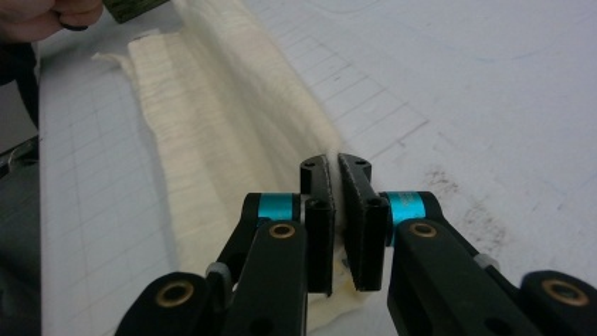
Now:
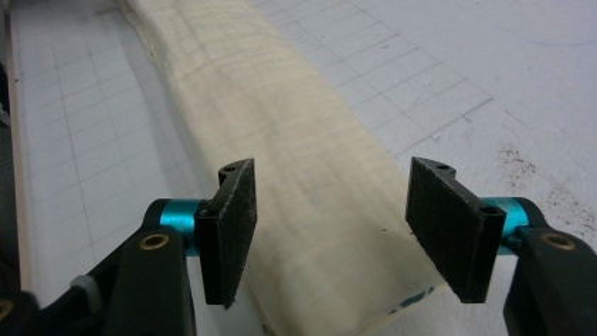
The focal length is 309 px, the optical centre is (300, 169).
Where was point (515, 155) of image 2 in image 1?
[440, 176]
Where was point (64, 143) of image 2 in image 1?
[72, 192]
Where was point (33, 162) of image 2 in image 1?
[49, 209]
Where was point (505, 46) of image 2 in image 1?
[449, 65]
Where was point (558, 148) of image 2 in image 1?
[482, 166]
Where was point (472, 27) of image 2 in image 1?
[420, 49]
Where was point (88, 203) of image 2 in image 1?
[87, 242]
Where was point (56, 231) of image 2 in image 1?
[62, 267]
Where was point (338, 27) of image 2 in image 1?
[298, 63]
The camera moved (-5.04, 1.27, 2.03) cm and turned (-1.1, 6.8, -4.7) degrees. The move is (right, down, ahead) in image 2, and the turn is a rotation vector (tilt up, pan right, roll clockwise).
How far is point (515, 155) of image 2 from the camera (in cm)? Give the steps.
Match in image 1: (440, 176)
Lens distortion: small
With the camera's turn undone = (440, 176) rotated by (1.1, -6.8, 4.7) degrees = (397, 179)
Parallax in x = 397 − 515 = -118 px
Pixels from centre = 397 − 300 = 97 px
Depth = (focal length × move right − pixels from centre × move ahead) ÷ parallax = (309 × (-5.04) − 97 × 2.03) ÷ (-118) = (-1557.36 − 196.91) ÷ (-118) = -1754.27 ÷ (-118) = 14.9 cm
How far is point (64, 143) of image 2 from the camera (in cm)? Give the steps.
Match in image 1: (72, 192)
Lens distortion: small
With the camera's turn undone = (72, 192) rotated by (1.1, -6.8, 4.7) degrees = (9, 166)
Parallax in x = 9 − 64 = -55 px
Pixels from centre = 9 − 300 = -291 px
Depth = (focal length × move right − pixels from centre × move ahead) ÷ parallax = (309 × (-5.04) − (-291) × 2.03) ÷ (-55) = (-1557.36 − (-590.73)) ÷ (-55) = -966.63 ÷ (-55) = 17.6 cm
